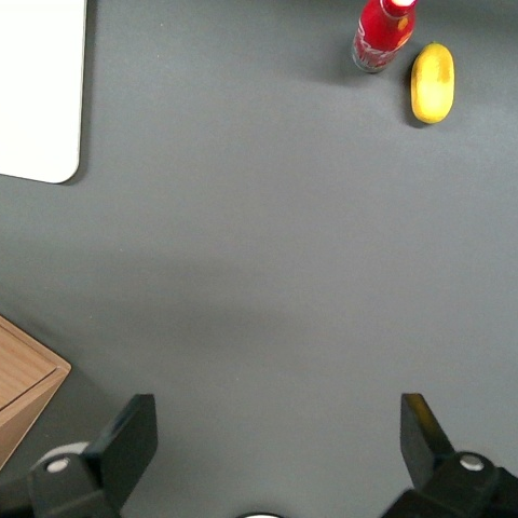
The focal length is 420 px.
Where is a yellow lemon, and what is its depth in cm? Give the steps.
Pixel: (432, 83)
Opposite edges: (432, 43), (432, 123)
Size in pixels = 123 - 43 = 80 px
True size ≈ 8.8 cm
Distance from the camera = focal length * true size / size in pixels = 420 * 8.8 / 80 = 46.2 cm
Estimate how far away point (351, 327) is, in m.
0.578
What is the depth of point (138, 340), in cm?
59.2
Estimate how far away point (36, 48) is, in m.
0.508
